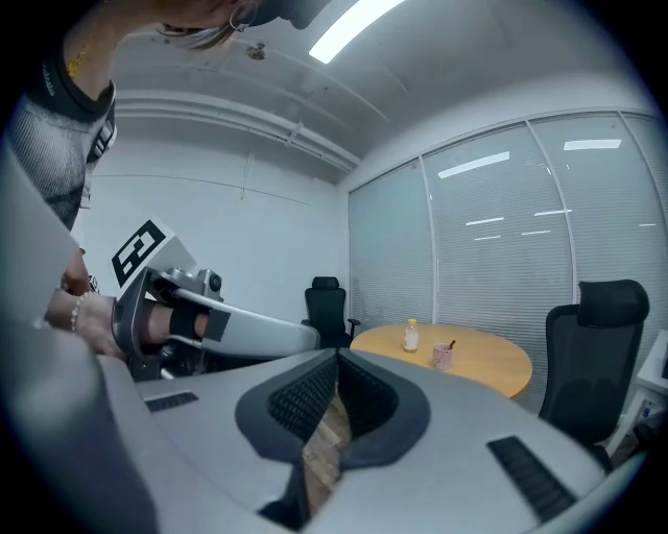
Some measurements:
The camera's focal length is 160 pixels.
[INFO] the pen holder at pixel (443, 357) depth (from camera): 1.7 ft
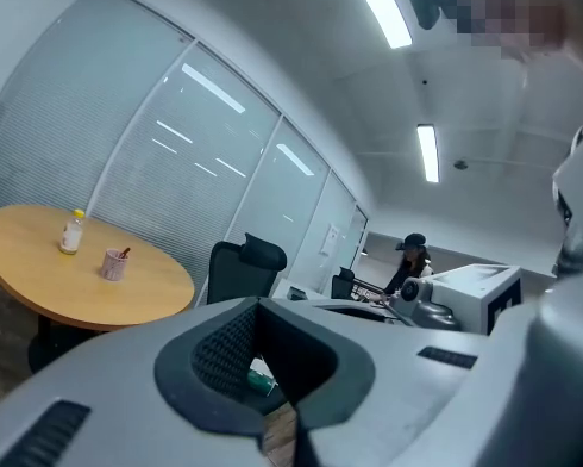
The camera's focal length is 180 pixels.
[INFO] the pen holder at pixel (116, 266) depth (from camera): 1.5 ft
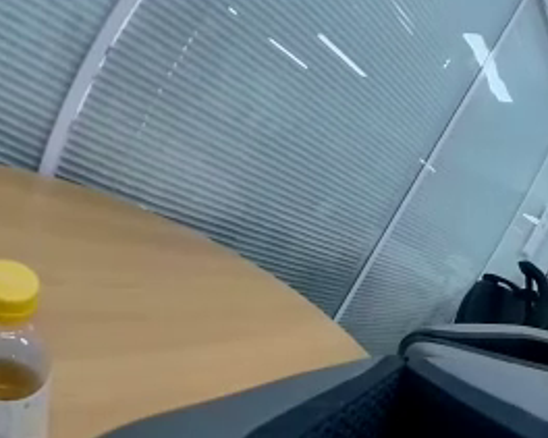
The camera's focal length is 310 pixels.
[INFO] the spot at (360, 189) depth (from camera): 3.7 ft
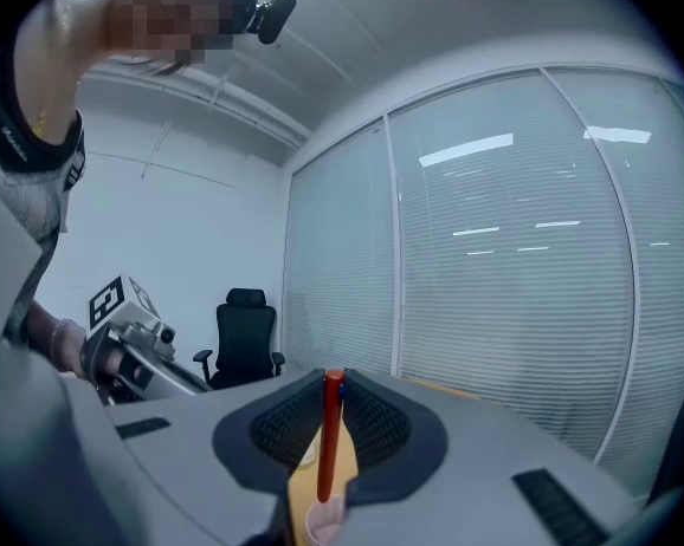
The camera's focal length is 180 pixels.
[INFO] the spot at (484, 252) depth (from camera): 2.1 ft
